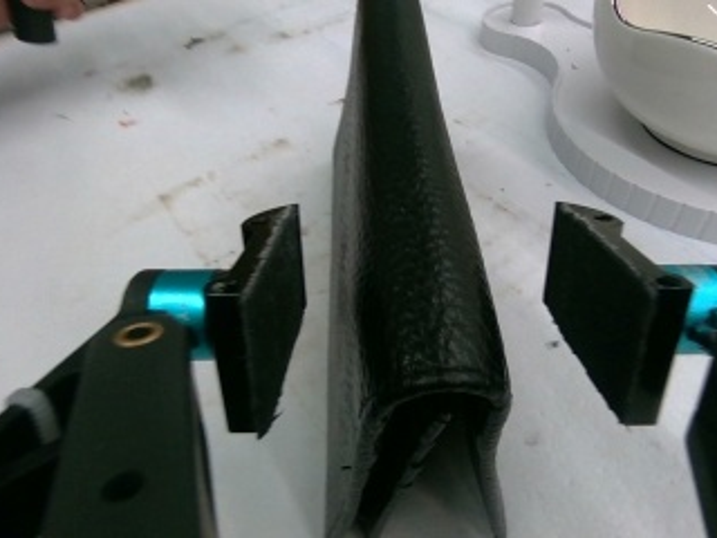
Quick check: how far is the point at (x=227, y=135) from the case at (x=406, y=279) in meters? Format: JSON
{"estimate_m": 0.235}
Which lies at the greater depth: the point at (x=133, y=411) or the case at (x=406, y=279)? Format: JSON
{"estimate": "case at (x=406, y=279)"}
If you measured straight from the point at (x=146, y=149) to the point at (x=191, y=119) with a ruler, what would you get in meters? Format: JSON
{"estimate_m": 0.034}
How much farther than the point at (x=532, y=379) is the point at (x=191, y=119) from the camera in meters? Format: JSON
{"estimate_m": 0.149}
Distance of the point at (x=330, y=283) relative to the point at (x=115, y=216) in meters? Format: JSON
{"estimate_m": 0.128}
